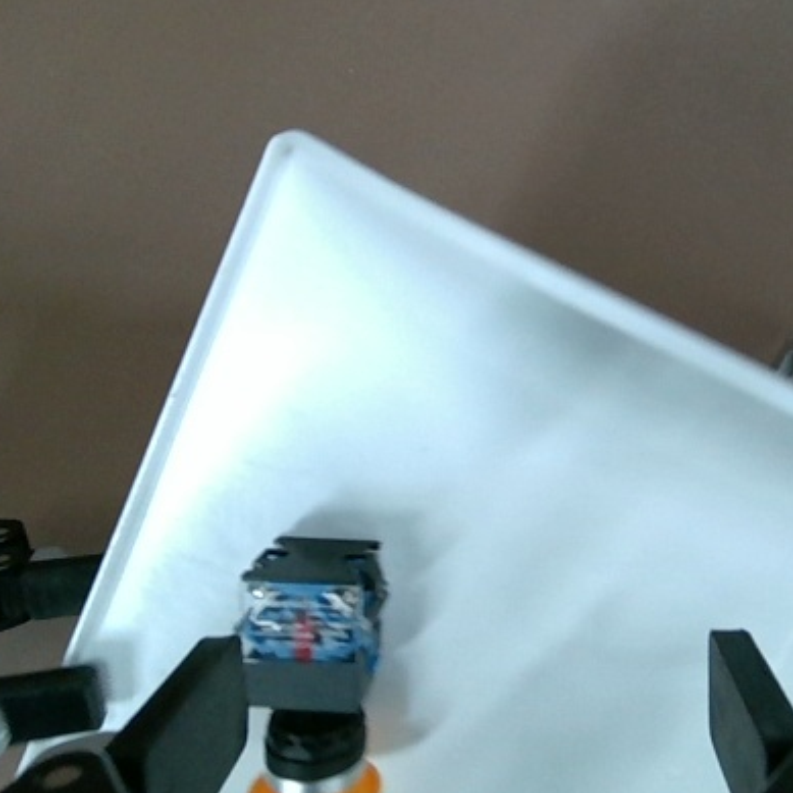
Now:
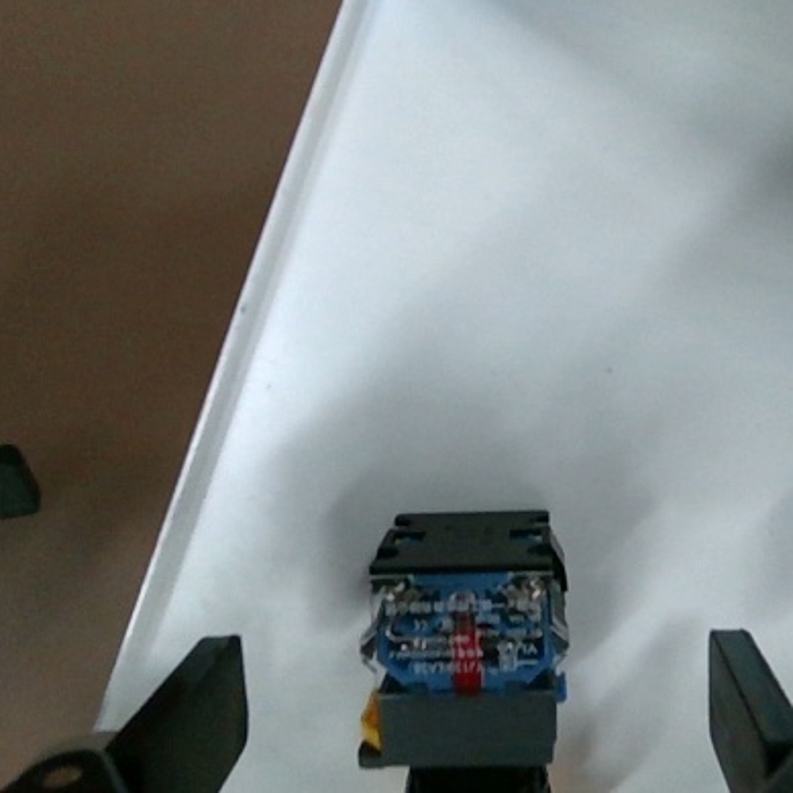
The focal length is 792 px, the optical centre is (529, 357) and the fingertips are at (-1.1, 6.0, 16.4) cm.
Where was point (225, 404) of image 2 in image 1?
[161, 455]
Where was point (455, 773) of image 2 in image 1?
[296, 715]
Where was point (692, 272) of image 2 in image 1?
[489, 393]
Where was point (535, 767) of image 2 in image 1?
[350, 715]
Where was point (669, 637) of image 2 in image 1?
[462, 632]
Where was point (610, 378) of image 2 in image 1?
[427, 456]
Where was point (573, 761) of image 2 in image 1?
[395, 716]
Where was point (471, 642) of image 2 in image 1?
[305, 628]
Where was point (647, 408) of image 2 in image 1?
[453, 478]
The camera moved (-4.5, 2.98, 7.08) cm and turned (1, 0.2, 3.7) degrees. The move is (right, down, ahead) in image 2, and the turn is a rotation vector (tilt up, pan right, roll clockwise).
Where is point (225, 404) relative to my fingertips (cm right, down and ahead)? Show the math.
In image 1: (161, 455)
Lens distortion: small
With the camera's turn undone = (161, 455) rotated by (-1, -0.2, -3.7) degrees = (164, 493)
Disparity in y = 493 - 404 = 89 px
Pixels from centre = 493 - 357 = 136 px
Depth = (focal length · move down - pixels from centre · move ahead) / disparity = (792 · 2.98 - 136 · 7.08) / 89 = (2360.16 - 962.88) / 89 = 1397.28 / 89 = 15.7 cm
Right of the camera = (x - centre x) · depth / focal length = (225 - 529) · 15.7 / 792 = -6.0 cm
Down from the camera = (y - centre y) · depth / focal length = (404 - 357) · 15.7 / 792 = 0.9 cm
Offset = (right, down, depth) - fingertips = (-6.0, 0.9, 15.7) - (-1.1, 6.0, 16.4) = (-4.9, -5.1, -0.7) cm
Between the fingers? no
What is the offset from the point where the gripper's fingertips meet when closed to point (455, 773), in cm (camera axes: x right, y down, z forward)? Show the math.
In image 1: (296, 715)
Lens distortion: small
With the camera's turn undone = (296, 715) rotated by (-1, -0.2, -3.7) degrees = (315, 747)
Disparity in x = 315 - 455 = -140 px
Pixels from centre = 315 - 529 = -214 px
Depth = (focal length · move right - pixels from centre · move ahead) / disparity = (792 · (-4.5) - (-214) · 7.08) / (-140) = (-3564 - (-1515.12)) / (-140) = -2048.88 / (-140) = 14.6 cm
Right of the camera = (x - centre x) · depth / focal length = (455 - 529) · 14.6 / 792 = -1.4 cm
Down from the camera = (y - centre y) · depth / focal length = (773 - 357) · 14.6 / 792 = 7.7 cm
Offset = (right, down, depth) - fingertips = (-1.4, 7.7, 14.6) - (-1.1, 6.0, 16.4) = (-0.3, 1.7, -1.8) cm
Between the fingers? maybe
